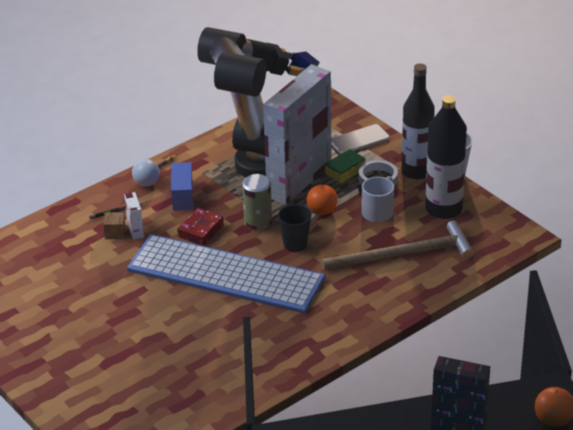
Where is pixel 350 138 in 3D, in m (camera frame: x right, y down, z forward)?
(0.161, -0.191, 4.156)

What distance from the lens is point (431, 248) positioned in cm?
380.4

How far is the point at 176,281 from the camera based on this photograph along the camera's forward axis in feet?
12.273

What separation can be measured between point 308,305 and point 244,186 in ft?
1.128

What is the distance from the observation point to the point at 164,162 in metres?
4.093

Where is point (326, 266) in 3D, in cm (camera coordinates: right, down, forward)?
(9.0, 11.8, 375.6)

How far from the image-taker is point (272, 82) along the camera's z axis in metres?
5.604

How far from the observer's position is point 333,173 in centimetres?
402.8

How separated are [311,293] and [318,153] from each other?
457 millimetres

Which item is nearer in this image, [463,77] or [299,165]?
[299,165]

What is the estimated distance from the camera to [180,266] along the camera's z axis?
3.765 meters

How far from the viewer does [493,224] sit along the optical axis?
12.756ft

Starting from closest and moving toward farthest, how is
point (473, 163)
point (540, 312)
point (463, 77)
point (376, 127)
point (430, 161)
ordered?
point (540, 312), point (430, 161), point (376, 127), point (473, 163), point (463, 77)

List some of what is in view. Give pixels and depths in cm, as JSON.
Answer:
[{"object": "sponge", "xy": [344, 165], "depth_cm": 402.4}, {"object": "ball", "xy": [145, 173], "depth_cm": 398.9}]

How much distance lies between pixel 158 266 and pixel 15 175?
1.579 meters

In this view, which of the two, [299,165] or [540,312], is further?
[299,165]

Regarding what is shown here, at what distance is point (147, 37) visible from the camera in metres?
5.846
